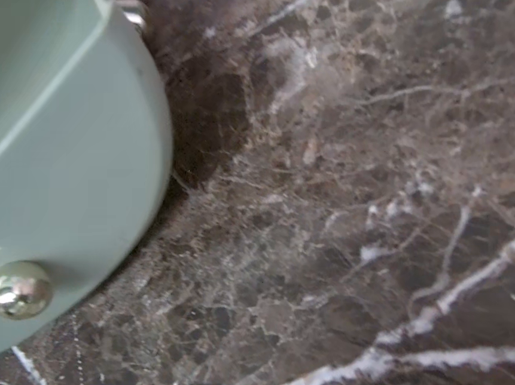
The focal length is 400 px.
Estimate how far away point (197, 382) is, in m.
0.188
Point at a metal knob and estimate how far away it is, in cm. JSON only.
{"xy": [20, 289], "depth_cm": 16.4}
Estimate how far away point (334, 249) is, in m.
0.173
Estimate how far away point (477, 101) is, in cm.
16.0
